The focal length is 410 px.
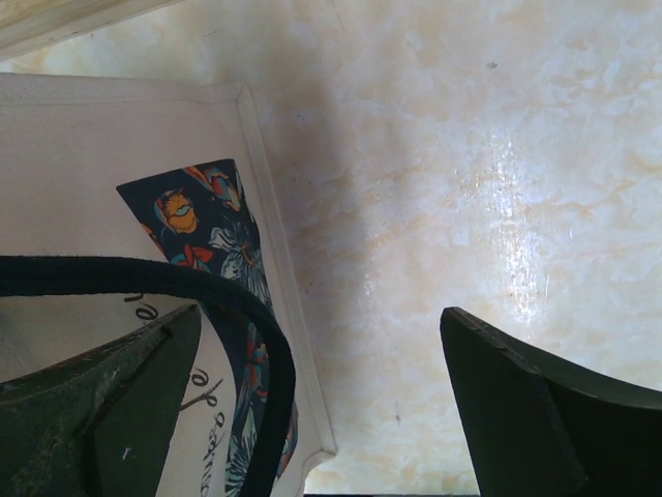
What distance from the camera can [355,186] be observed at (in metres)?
0.32

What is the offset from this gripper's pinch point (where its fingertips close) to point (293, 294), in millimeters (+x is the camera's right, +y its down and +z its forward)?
(-29, 17, 203)

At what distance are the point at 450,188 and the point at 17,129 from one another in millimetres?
256

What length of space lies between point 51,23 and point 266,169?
189mm

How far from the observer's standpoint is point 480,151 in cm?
28.9

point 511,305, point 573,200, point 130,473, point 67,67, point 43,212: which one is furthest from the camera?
point 67,67

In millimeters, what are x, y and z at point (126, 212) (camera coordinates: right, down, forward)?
(-92, -18, 181)

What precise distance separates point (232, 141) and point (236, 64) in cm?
6.2

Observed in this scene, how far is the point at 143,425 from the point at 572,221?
29.7 cm

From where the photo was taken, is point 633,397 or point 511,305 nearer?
point 633,397

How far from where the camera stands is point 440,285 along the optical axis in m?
0.32

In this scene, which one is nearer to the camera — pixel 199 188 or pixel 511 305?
pixel 199 188

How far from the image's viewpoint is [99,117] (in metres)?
0.18

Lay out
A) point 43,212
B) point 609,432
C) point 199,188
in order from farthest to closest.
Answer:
point 199,188 > point 43,212 > point 609,432

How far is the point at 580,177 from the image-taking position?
11.01 inches

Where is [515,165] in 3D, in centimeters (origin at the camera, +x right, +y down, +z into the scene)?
(13.1, -6.2, 28.6)

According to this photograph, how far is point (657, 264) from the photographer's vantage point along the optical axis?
0.28m

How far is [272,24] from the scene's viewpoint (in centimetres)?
29.5

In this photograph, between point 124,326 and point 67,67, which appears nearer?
point 124,326

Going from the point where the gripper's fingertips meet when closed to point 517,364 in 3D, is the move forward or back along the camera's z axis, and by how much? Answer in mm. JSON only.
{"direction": "back", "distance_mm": 59}

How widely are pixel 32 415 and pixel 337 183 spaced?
0.27 meters

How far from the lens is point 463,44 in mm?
273

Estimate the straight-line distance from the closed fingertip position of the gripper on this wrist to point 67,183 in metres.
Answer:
0.11

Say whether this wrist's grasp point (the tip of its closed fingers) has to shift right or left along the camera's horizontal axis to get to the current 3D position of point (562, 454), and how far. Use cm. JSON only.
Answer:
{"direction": "right", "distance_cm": 4.6}

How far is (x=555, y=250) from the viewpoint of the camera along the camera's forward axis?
0.972ft

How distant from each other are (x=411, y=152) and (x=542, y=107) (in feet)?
0.30

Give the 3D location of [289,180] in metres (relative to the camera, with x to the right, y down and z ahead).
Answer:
(-0.033, -0.057, 0.325)
